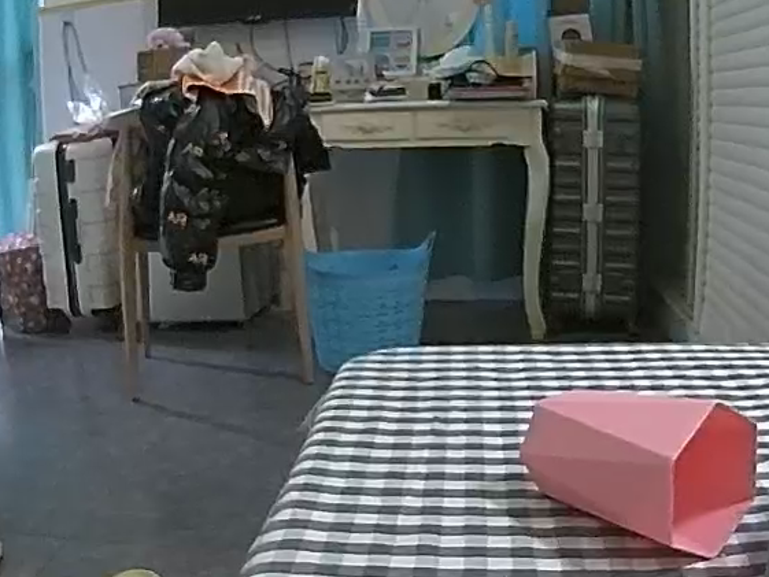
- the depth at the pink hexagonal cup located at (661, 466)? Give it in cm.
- around 32.3 centimetres
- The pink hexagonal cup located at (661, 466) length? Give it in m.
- around 0.108 metres
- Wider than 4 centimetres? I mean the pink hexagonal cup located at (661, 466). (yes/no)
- yes
